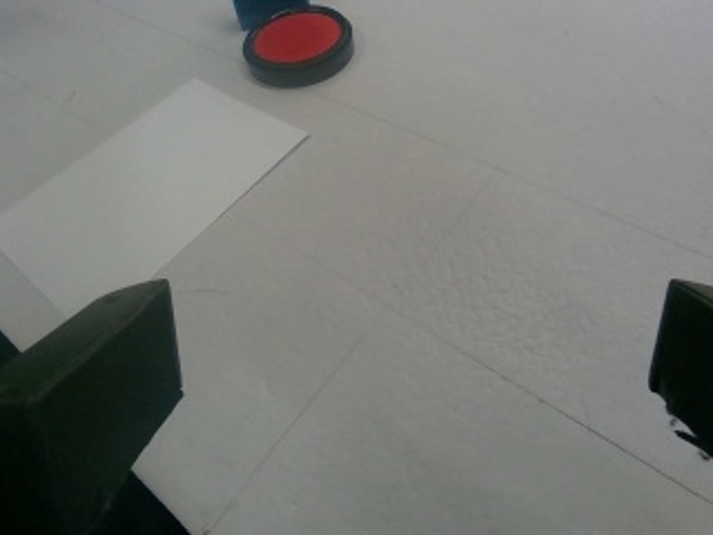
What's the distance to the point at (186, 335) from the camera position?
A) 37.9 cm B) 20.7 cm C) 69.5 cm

B

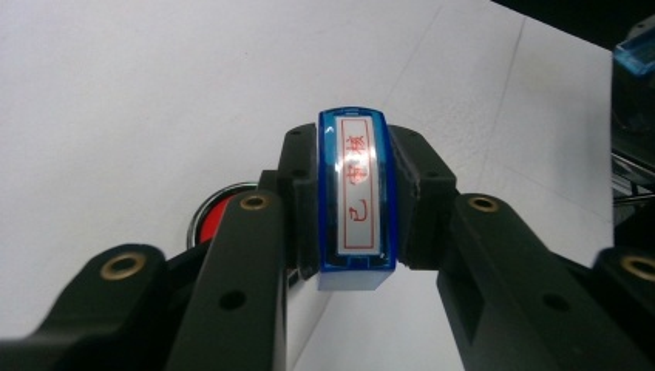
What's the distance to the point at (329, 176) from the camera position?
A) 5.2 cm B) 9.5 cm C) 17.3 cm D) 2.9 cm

B

